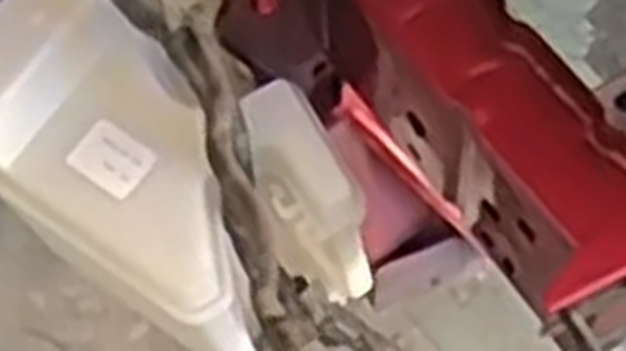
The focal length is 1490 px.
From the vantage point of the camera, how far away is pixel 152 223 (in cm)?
73.0

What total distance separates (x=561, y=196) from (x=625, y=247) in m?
0.035

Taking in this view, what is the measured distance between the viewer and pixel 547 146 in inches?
26.25

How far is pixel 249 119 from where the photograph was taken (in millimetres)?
735

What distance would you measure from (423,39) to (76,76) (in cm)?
17.4

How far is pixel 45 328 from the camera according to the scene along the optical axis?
1.558 meters

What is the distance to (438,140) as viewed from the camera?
72.2cm

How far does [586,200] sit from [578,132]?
3.4 cm

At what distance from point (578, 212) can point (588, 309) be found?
0.138 feet

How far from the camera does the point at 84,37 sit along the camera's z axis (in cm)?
74.0

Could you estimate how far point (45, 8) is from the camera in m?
0.737

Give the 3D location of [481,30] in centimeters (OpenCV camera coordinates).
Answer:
(8.0, -6.9, 70.7)

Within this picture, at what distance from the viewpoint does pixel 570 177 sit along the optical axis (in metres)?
0.658

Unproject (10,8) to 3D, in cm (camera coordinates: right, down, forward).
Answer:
(-15.1, -8.3, 73.7)

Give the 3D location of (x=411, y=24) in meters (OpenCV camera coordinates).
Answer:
(0.048, -0.073, 0.716)

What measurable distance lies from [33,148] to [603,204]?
11.03 inches

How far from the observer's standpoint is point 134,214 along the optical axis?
0.731 meters
